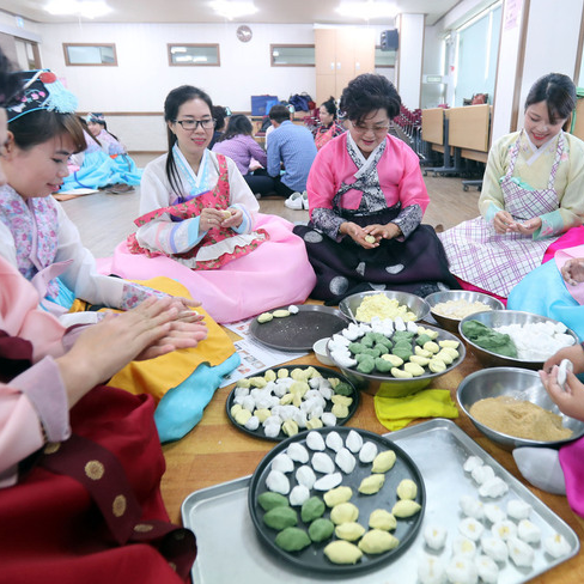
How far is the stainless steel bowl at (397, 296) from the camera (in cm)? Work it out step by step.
Edges: (340, 302), (429, 307)
Real span ~ 38.1 cm
Span in pixels = sqrt((429 - 340)**2 + (307 - 302)**2) = 89 px
Focal length ~ 480 px
Distance from the camera = focal length * real span / span in pixels = 480 * 38.1 / 89 = 205.5 cm
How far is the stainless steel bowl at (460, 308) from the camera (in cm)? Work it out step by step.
Edges: (429, 308), (504, 308)
Real span ~ 34.0 cm
Span in pixels = 504 - 429 = 75 px
Distance from the camera = focal length * real span / span in pixels = 480 * 34.0 / 75 = 217.6 cm
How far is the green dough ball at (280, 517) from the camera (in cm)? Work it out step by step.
Edges: (262, 519), (298, 519)
Real span ~ 7.1 cm
Span in pixels = 298 - 262 = 36 px
Distance from the camera = focal length * real span / span in pixels = 480 * 7.1 / 36 = 94.7 cm
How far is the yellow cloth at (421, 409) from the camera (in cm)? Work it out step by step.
Edges: (376, 415), (456, 404)
Real span ~ 23.9 cm
Span in pixels = sqrt((456 - 376)**2 + (415 - 404)**2) = 81 px
Distance from the camera = focal length * real span / span in pixels = 480 * 23.9 / 81 = 141.6 cm
